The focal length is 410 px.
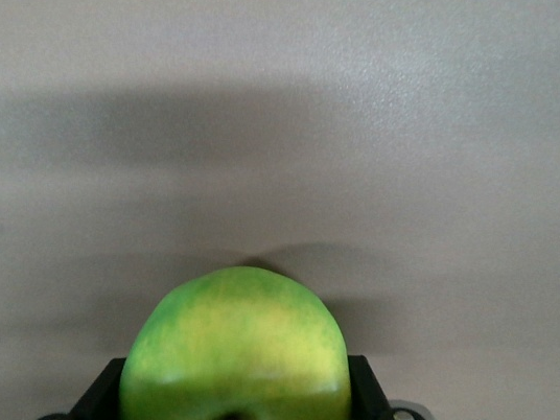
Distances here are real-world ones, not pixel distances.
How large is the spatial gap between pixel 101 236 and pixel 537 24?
0.186 meters

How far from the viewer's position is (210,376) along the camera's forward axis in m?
0.114

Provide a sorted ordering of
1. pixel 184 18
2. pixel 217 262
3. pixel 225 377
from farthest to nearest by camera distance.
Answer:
pixel 217 262 > pixel 184 18 > pixel 225 377

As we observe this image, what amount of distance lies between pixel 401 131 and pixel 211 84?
75 millimetres

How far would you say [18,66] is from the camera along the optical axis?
15.3 cm

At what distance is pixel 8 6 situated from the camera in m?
0.148

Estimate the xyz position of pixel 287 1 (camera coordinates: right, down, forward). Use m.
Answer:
(0.003, -0.075, 0.146)

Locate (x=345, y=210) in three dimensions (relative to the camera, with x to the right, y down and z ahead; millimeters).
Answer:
(26, 0, 165)

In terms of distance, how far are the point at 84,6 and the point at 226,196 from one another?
3.45 inches

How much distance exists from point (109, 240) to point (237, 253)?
55 millimetres

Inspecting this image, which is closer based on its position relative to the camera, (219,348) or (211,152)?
(219,348)

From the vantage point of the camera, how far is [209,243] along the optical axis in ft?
0.556

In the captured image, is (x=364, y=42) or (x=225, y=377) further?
(x=364, y=42)

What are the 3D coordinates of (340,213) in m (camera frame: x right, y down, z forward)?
(0.024, 0.002, 0.165)

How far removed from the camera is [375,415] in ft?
0.373

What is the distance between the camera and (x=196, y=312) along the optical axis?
124 mm

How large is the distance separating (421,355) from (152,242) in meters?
0.129

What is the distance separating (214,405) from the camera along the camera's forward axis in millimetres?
115

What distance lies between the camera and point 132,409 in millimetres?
118

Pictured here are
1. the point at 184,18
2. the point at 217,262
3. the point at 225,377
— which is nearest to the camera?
the point at 225,377

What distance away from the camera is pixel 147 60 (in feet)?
0.498

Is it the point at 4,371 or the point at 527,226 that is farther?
the point at 4,371

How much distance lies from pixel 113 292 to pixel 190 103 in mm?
89
